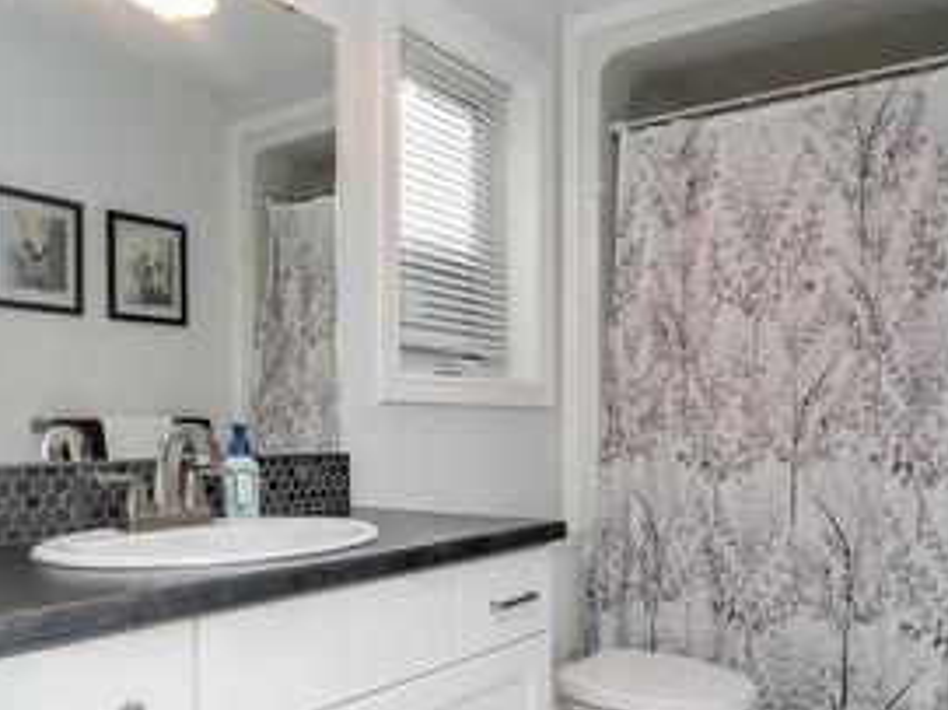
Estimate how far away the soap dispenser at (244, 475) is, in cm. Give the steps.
Opposite edges: (241, 422), (240, 517)
Actual size ≈ 17.0 cm
Size in pixels = √((241 - 240)² + (517 - 422)²) = 95 px
Focal length ≈ 810 px
Distance = focal length × actual size / size in pixels = 810 × 17.0 / 95 = 144.9 cm
